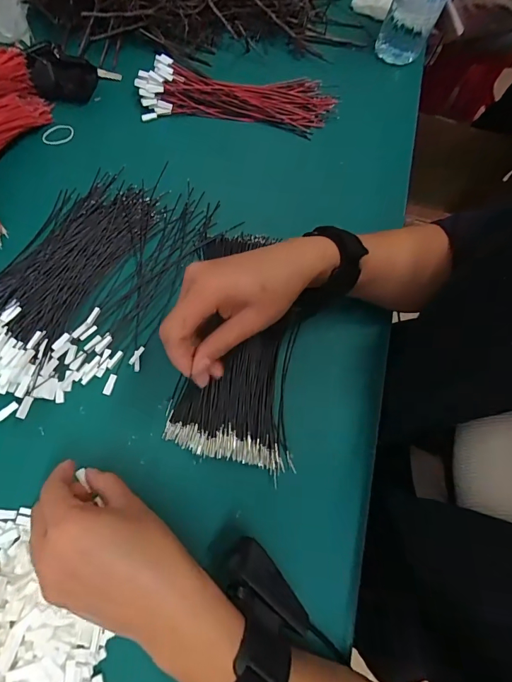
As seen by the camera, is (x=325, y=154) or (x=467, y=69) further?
(x=467, y=69)

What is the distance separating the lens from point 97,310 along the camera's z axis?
381 mm

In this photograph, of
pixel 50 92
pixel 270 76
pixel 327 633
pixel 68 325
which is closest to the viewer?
pixel 327 633

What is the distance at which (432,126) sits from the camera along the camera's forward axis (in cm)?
119.1

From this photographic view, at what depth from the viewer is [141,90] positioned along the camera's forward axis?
472mm

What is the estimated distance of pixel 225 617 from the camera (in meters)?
0.255

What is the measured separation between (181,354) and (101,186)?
0.935 feet

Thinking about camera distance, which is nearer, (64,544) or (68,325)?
(64,544)

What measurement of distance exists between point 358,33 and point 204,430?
64.1 centimetres

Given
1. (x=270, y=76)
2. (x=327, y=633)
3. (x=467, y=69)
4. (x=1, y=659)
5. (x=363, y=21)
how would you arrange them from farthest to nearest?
(x=467, y=69), (x=363, y=21), (x=270, y=76), (x=327, y=633), (x=1, y=659)

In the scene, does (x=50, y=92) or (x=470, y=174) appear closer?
(x=50, y=92)

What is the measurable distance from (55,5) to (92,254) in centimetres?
39.9

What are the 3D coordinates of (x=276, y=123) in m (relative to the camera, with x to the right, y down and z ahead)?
(0.023, -0.290, 0.503)

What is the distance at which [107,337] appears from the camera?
14.71 inches

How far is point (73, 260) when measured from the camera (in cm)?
39.7

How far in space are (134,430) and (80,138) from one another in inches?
15.02

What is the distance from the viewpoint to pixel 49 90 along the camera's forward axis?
0.473 meters

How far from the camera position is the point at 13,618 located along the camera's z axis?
0.291m

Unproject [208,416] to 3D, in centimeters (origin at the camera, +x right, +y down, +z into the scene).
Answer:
(-4.6, 6.5, 36.1)

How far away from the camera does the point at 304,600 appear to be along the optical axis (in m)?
0.346

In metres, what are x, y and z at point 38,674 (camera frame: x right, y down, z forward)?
(-0.156, 0.233, 0.284)

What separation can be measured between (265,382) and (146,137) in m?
0.369

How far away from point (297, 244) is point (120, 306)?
192 millimetres
